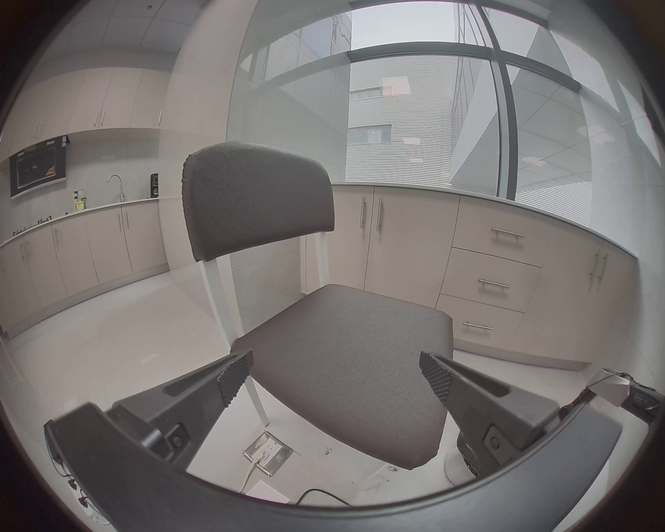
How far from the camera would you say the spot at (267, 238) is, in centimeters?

approximately 33.6 centimetres

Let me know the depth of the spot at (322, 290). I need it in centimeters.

approximately 50.6 centimetres

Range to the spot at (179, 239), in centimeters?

approximately 93.2 centimetres

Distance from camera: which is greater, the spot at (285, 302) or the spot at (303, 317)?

the spot at (285, 302)

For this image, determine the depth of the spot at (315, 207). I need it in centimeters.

approximately 43.9 centimetres

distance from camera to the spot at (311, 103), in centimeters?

approximately 80.1 centimetres

